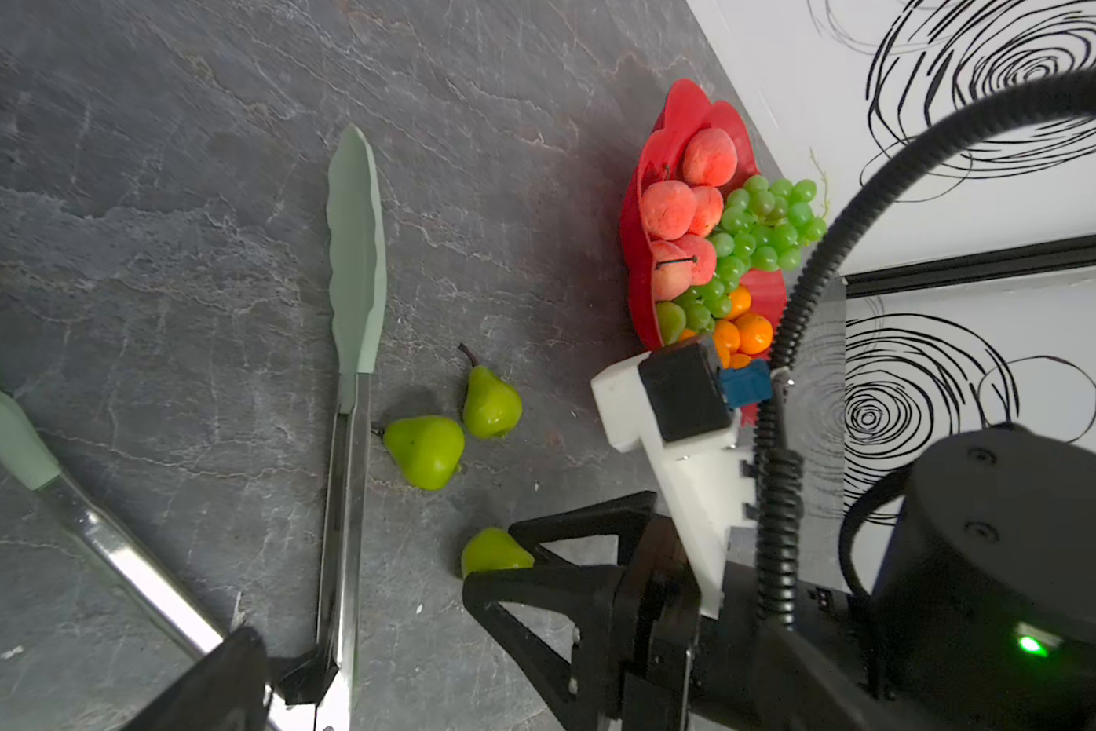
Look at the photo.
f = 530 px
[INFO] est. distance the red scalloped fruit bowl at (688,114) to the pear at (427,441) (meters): 0.32
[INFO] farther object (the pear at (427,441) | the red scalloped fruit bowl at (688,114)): red scalloped fruit bowl
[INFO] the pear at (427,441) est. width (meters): 0.03
